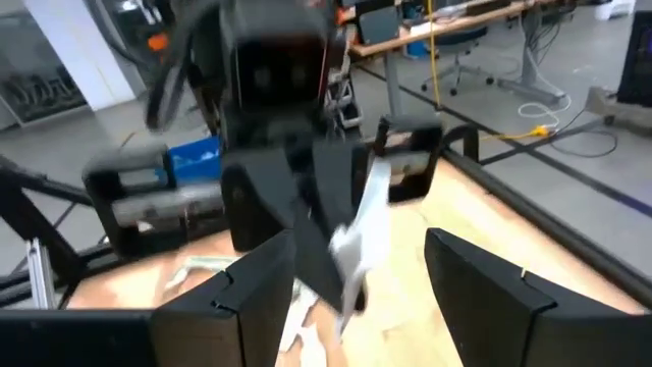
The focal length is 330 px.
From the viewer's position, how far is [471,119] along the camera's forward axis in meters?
2.693

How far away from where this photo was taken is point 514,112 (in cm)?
261.8

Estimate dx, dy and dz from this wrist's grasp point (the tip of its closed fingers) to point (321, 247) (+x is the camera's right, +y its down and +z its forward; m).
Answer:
(-0.013, 0.005, 0.019)

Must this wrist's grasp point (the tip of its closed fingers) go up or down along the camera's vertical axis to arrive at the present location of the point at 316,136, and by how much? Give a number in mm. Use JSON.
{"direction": "up", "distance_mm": 46}

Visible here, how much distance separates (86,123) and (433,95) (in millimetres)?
5209

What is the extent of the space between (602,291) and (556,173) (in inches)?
71.98

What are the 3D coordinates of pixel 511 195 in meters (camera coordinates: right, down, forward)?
(0.279, 0.013, 0.494)

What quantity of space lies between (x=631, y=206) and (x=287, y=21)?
78.99 inches

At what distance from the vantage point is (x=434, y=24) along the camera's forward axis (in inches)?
87.36

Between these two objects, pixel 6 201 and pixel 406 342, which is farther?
pixel 6 201

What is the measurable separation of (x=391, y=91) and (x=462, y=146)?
2.157 metres

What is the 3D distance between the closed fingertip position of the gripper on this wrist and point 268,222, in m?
0.065

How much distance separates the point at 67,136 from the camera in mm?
4856

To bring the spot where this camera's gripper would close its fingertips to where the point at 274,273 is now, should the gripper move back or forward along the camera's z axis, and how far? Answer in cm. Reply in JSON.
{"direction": "back", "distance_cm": 3.1}

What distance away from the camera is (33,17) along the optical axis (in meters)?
4.823

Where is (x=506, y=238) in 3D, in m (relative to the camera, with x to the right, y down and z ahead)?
(0.244, 0.070, 0.445)

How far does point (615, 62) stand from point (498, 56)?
43.05 inches

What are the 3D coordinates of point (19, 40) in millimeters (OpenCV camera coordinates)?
(-4574, -2175, 4878)

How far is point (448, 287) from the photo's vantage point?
88mm

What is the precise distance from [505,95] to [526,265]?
3019 mm

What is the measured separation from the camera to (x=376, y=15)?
2099mm

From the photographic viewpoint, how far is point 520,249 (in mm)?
425

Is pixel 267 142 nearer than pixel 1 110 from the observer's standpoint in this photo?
Yes

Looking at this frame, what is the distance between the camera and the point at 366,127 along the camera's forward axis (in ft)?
9.714

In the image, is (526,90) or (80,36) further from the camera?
(80,36)

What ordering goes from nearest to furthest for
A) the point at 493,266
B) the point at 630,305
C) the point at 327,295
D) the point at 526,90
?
the point at 493,266 → the point at 327,295 → the point at 630,305 → the point at 526,90

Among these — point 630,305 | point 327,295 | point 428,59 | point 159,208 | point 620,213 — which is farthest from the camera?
point 428,59
